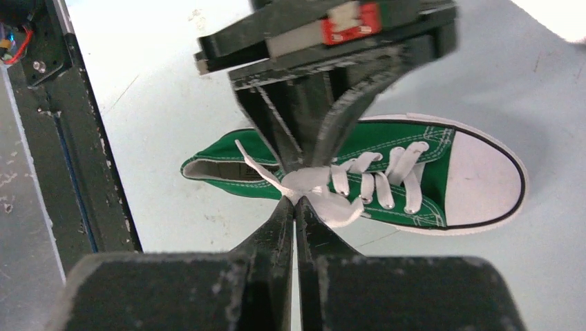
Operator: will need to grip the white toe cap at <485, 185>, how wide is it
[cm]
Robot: 5.0
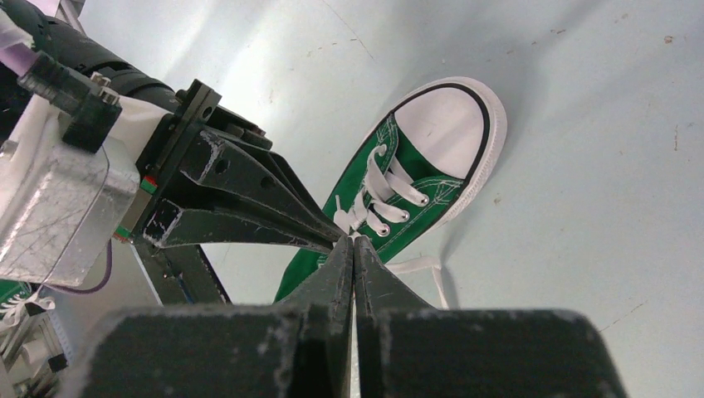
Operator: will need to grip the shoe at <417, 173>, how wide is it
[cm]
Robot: 8.9
